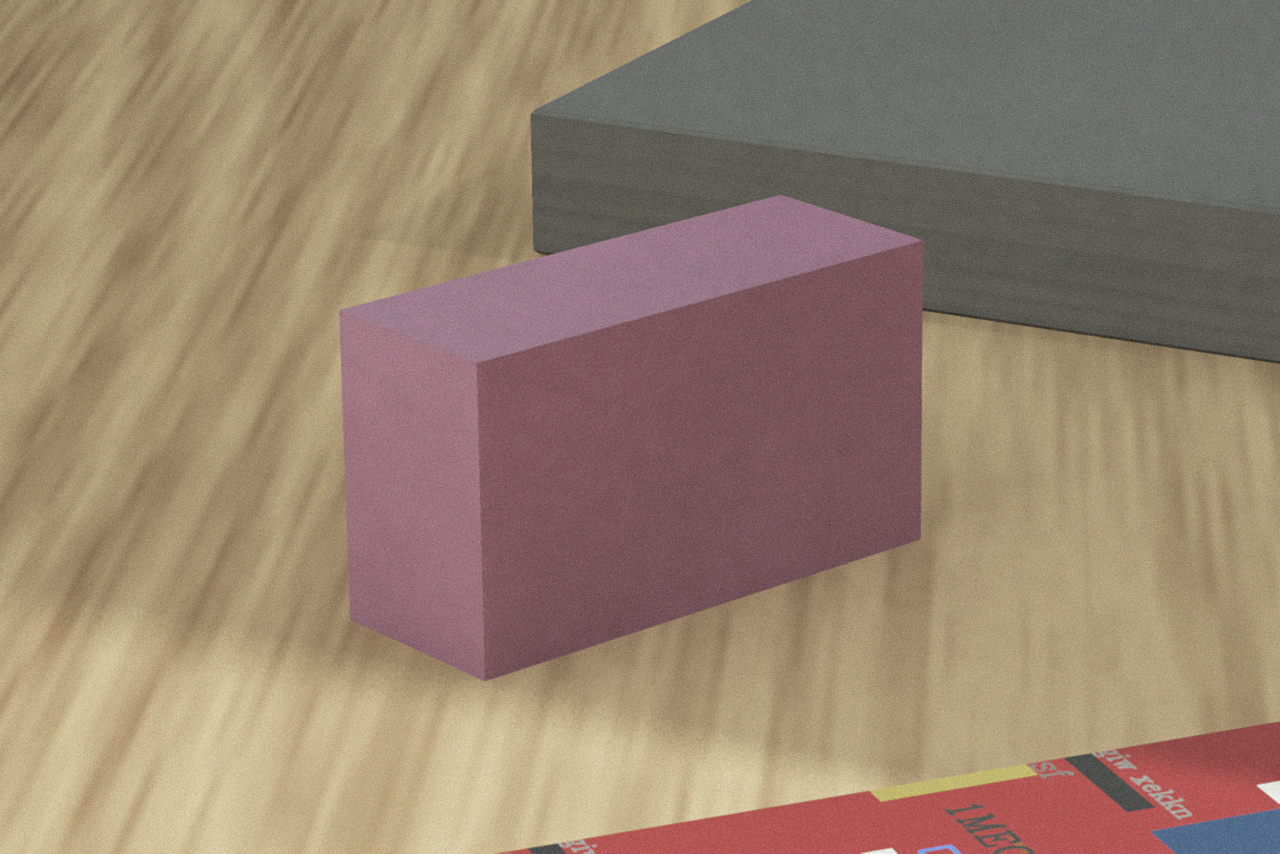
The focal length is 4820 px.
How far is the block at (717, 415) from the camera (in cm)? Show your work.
Physical span: about 9.2 cm
Edges: (346, 512), (921, 362)
Apparent span = sqrt((921 - 346)^2 + (512 - 362)^2) = 594 px
Depth = focal length * physical span / apparent span = 4820 * 9.2 / 594 = 74.7 cm
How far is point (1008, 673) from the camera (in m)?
0.688
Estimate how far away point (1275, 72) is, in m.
0.887
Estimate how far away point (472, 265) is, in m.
0.873
